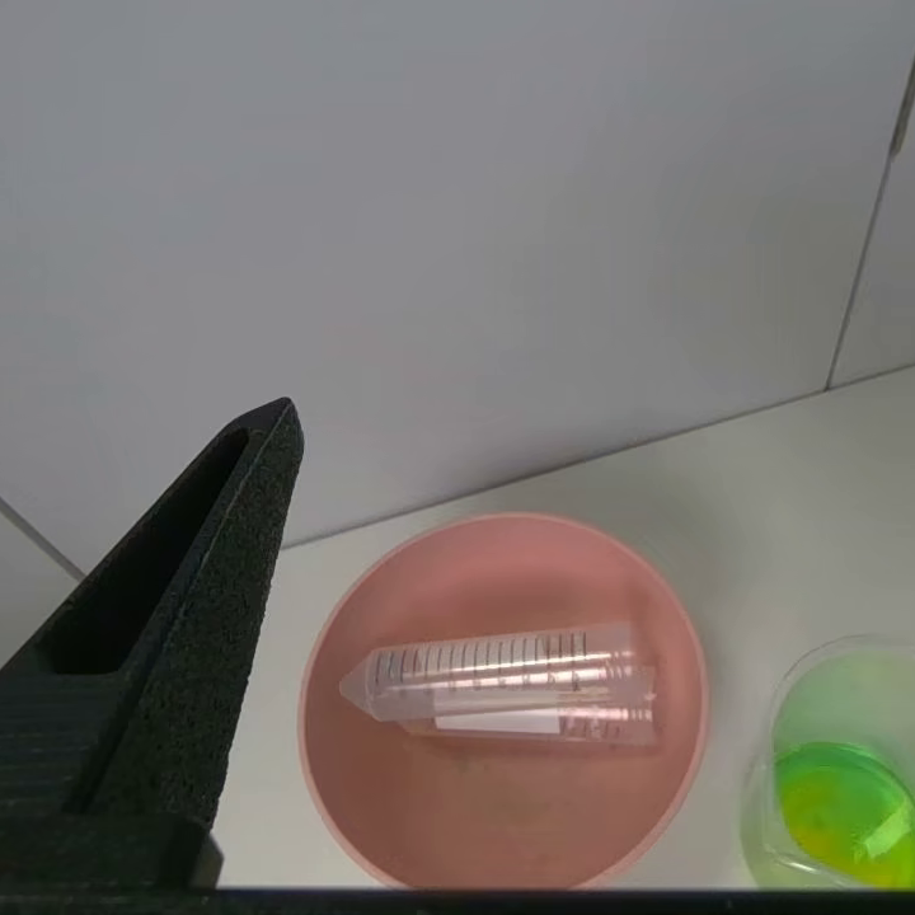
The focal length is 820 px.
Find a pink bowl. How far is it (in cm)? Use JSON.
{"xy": [503, 826], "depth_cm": 32.9}
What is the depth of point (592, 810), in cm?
32.4
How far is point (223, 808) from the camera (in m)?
0.357
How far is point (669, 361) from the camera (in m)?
0.406
